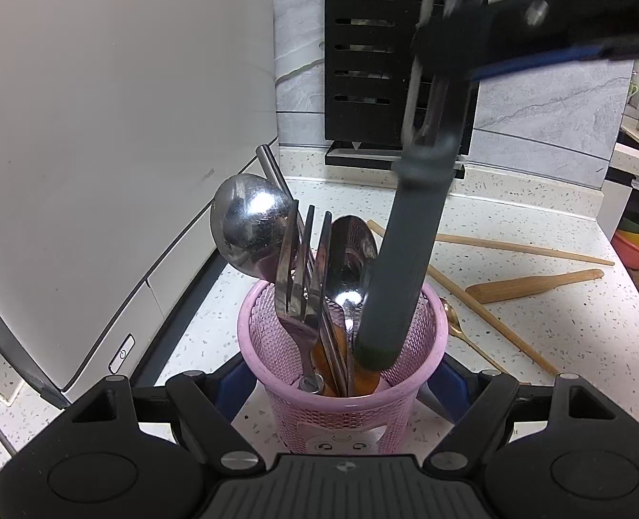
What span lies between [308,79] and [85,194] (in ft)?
1.02

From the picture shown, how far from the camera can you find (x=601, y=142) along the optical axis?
1.074ft

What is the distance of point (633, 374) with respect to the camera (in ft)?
0.64

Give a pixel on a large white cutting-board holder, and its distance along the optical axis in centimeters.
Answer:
[104, 143], 15.8 centimeters

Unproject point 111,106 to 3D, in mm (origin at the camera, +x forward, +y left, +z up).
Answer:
(155, 113, 83)

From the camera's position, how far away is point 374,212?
391mm

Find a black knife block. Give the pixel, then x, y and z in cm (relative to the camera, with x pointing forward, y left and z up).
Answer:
(372,48), at (30.8, -4.9, 21.0)

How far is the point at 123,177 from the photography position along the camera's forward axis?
0.589 feet

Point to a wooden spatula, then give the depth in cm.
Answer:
(535, 282), 28.8 cm

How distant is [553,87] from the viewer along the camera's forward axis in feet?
1.03

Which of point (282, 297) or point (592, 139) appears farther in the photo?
point (592, 139)

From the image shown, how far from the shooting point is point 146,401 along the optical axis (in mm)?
86

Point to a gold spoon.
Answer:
(456, 327)

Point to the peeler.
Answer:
[401,278]

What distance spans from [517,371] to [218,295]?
0.803 ft

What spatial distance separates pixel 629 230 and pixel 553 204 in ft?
2.93

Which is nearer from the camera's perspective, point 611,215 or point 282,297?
point 282,297

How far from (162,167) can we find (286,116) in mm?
247

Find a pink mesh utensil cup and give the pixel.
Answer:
(343, 402)

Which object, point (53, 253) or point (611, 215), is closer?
point (53, 253)

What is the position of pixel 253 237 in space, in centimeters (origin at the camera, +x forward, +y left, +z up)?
(14.5, 2.7, 0.9)

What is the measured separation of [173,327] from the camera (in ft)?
0.85

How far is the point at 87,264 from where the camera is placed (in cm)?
16.1
